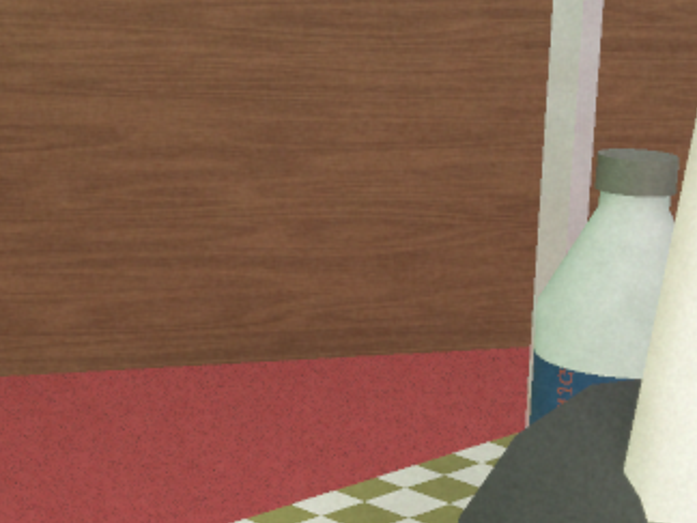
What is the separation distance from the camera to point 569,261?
618mm

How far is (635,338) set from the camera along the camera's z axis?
1.950 ft

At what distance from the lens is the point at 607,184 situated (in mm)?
607

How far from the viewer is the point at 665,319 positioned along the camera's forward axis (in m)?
0.34
